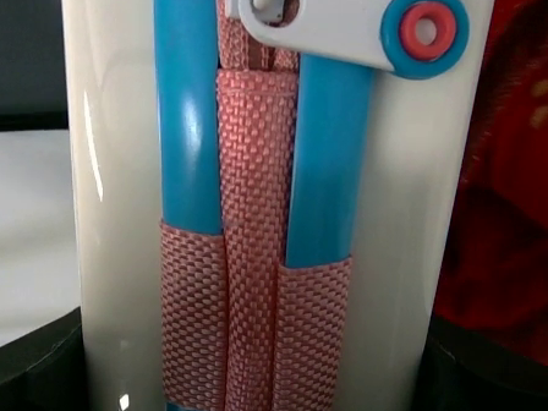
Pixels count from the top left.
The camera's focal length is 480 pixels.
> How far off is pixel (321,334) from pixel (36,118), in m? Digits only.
0.554
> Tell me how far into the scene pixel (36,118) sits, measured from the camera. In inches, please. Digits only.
20.6
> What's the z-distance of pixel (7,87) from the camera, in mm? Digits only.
489
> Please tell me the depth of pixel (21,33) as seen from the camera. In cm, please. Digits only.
47.4
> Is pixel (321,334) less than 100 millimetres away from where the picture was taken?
yes
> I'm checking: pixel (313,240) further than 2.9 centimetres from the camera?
yes
